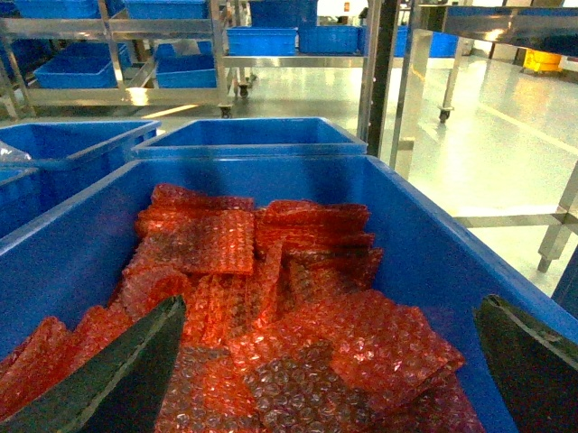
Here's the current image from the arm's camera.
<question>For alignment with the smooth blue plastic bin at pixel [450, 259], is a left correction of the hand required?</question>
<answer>No.</answer>
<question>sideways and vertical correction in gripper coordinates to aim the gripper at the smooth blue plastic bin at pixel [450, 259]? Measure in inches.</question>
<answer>Right 4.2 inches, down 3.6 inches.</answer>
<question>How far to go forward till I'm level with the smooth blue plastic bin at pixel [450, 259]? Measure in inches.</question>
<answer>About 5.9 inches.</answer>
